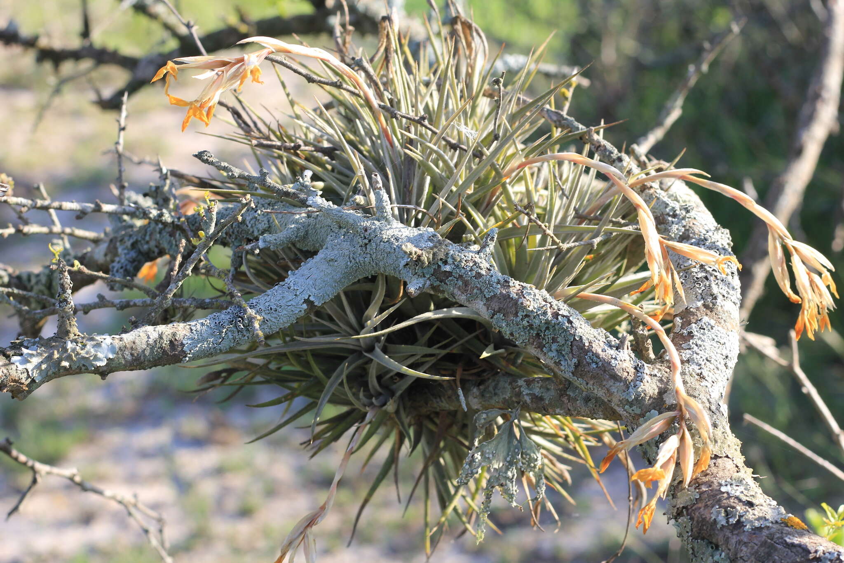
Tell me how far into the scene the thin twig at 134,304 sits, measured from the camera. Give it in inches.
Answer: around 17.7 in
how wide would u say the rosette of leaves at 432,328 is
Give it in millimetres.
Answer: around 224 mm
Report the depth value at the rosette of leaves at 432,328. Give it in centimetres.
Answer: around 50.2 cm
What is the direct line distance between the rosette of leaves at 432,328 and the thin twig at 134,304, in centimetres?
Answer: around 15.0 cm
